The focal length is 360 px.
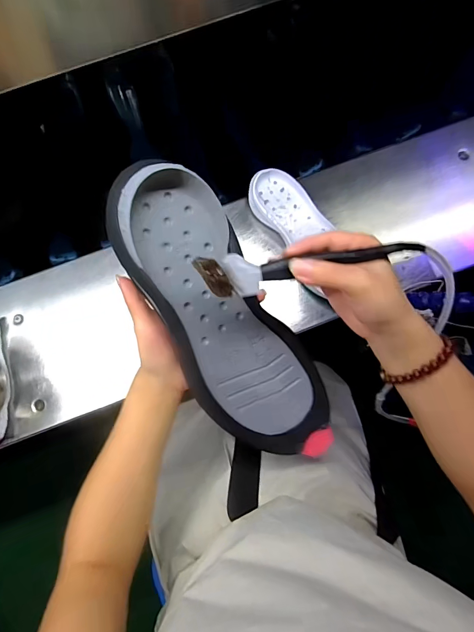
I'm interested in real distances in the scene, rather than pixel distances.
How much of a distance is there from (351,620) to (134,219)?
0.299m

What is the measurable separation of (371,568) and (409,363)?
0.494ft

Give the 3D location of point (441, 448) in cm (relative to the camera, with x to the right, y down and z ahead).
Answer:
(18.1, 11.7, 33.5)

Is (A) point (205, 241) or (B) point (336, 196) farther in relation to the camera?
(B) point (336, 196)

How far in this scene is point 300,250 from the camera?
0.289 m

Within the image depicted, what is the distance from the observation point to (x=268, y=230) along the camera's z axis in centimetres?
57.8

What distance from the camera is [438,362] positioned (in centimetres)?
29.9

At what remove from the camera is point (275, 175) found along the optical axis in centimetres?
55.8

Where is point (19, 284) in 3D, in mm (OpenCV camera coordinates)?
(-356, -53, 567)

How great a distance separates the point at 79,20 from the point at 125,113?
168 millimetres

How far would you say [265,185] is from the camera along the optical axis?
1.834 ft

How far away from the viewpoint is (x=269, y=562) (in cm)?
25.2

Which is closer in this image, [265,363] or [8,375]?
[265,363]

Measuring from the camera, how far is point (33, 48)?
515 mm

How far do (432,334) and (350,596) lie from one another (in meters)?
0.196

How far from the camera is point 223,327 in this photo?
0.348 meters

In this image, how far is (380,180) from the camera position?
60.7 cm

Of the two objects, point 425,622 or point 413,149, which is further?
point 413,149

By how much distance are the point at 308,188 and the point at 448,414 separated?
43.5 cm

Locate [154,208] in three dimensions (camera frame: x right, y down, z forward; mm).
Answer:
(-72, -94, 306)

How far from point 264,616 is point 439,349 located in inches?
8.90

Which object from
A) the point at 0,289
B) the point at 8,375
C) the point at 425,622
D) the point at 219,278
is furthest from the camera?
the point at 0,289

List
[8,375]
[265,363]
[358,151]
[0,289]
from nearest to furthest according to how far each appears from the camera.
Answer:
1. [265,363]
2. [8,375]
3. [0,289]
4. [358,151]
